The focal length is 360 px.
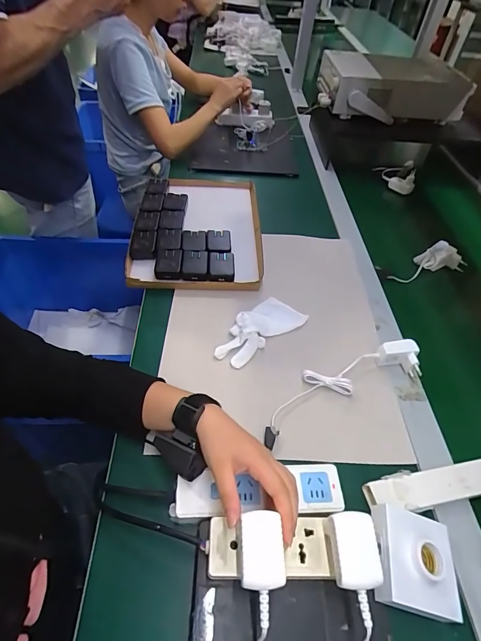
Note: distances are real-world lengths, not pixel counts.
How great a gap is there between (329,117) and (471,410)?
36.64 inches

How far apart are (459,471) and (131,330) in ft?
3.007

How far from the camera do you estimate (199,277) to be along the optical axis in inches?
25.24

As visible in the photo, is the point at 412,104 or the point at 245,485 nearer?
the point at 245,485

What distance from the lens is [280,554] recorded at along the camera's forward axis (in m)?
0.325

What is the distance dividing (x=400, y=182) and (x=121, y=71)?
2.391 ft

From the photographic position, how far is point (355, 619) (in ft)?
1.166

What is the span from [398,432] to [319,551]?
0.230 meters

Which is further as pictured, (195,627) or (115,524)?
(115,524)

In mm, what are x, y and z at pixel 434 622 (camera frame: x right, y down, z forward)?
(199, 310, 370)

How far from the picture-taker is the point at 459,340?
102.7 centimetres

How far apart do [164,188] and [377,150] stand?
599mm

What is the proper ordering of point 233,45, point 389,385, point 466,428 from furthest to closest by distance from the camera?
point 233,45 → point 466,428 → point 389,385

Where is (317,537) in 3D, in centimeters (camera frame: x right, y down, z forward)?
(7.8, 22.1, 36.7)

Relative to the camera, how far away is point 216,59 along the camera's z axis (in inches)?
64.59

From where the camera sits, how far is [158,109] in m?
0.858

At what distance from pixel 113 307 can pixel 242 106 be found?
2.353ft

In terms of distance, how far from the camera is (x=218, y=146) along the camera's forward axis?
3.340ft

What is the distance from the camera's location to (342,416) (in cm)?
55.0

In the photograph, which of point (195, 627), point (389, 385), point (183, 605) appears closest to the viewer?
point (195, 627)

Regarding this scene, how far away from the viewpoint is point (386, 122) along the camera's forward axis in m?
0.924

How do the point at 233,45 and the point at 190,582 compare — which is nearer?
the point at 190,582

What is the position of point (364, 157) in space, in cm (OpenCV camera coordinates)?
(36.1, -47.6, 105.1)
